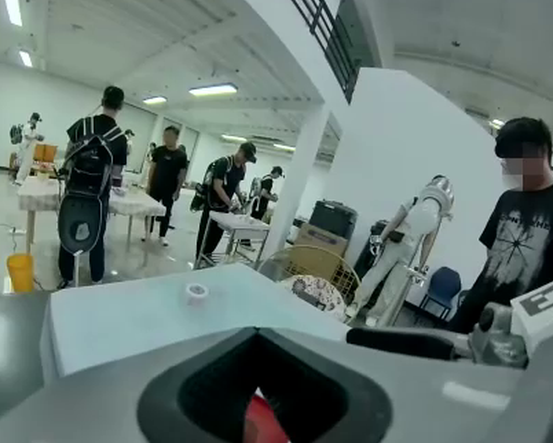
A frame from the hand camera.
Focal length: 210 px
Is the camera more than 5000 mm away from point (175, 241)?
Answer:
Nope.
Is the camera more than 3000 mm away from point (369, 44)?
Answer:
Yep.
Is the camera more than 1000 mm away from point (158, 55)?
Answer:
Yep.
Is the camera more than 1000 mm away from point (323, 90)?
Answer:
Yep.
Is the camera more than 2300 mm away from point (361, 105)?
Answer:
Yep.
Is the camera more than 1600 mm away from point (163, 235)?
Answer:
Yep.
